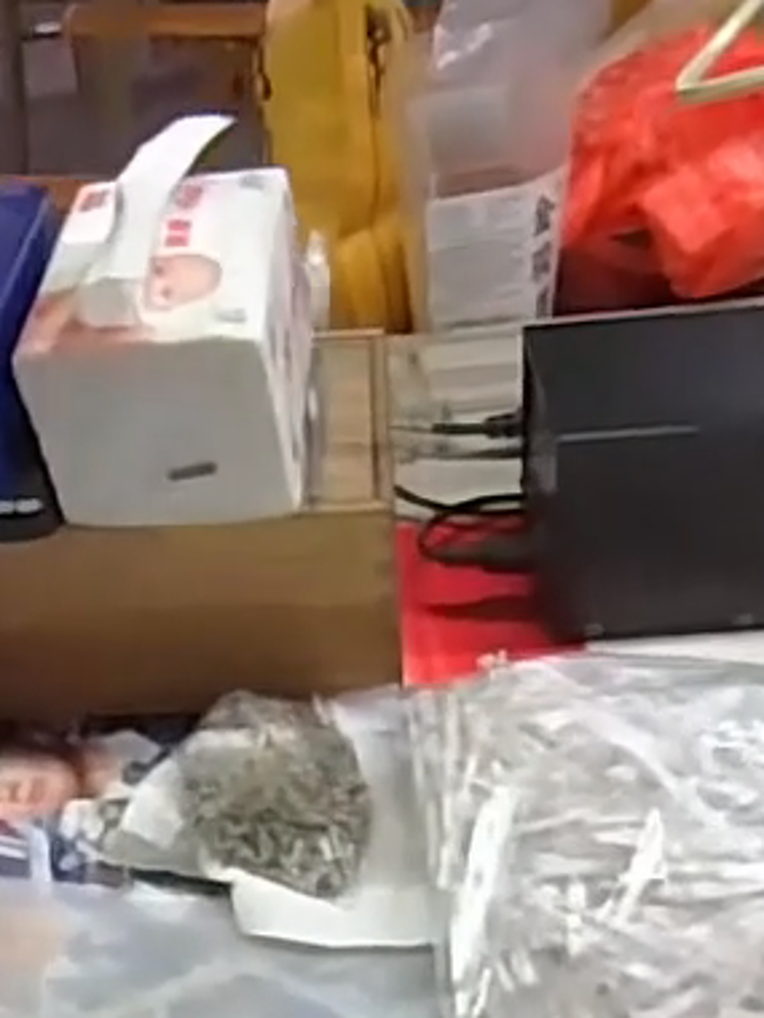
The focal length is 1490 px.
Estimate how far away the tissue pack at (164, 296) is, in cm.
55.7
